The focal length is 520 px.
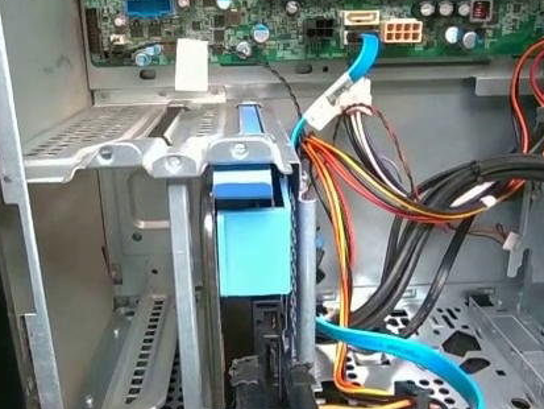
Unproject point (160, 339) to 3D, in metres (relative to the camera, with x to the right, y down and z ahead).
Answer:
(-0.058, 0.070, 0.269)

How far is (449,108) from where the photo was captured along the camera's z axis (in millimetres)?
303

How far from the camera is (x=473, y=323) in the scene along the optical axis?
320 millimetres

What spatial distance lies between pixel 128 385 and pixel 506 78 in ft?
0.82

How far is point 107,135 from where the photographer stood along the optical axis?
0.19 meters

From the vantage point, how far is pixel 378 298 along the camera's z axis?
0.844 feet

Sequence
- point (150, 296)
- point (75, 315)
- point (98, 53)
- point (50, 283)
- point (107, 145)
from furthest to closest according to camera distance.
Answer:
1. point (150, 296)
2. point (98, 53)
3. point (75, 315)
4. point (50, 283)
5. point (107, 145)

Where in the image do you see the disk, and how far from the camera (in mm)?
[252, 242], 154 mm

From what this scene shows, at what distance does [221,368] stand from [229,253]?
4.3cm

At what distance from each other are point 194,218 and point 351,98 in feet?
0.49

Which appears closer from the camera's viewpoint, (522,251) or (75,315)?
(75,315)

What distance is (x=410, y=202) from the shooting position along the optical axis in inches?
9.58

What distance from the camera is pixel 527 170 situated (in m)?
0.24

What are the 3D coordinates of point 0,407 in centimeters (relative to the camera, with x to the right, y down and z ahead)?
(-7.8, 5.8, 14.5)

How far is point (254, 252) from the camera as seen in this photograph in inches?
6.12

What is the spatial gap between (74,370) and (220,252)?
11.0 centimetres

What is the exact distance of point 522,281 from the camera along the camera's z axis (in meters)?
0.34

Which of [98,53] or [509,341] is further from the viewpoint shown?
[509,341]
